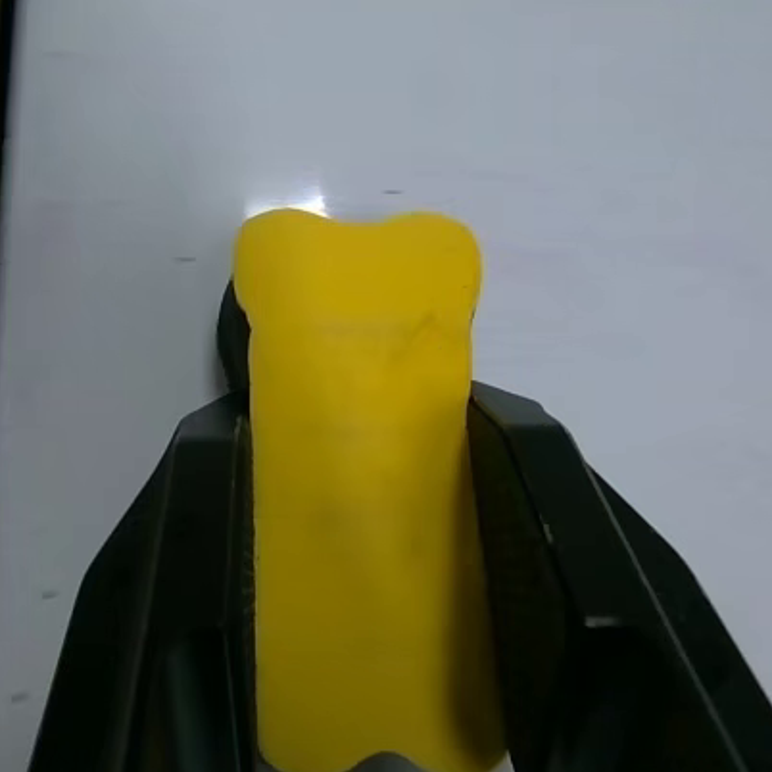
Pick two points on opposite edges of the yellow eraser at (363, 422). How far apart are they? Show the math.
Physical span: about 6.1 cm
Endpoints: (354, 224), (380, 753)
Span in the image = sqrt((380 - 354)^2 + (753 - 224)^2) = 530 px
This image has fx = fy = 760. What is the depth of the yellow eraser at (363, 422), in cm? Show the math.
Distance from the camera = focal length * physical span / span in the image = 760 * 6.1 / 530 = 8.7 cm
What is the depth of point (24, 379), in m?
0.102
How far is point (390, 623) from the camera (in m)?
0.081
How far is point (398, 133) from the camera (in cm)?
12.0
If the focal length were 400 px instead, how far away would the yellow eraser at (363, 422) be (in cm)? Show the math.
Distance from the camera = focal length * physical span / span in the image = 400 * 6.1 / 530 = 4.6 cm
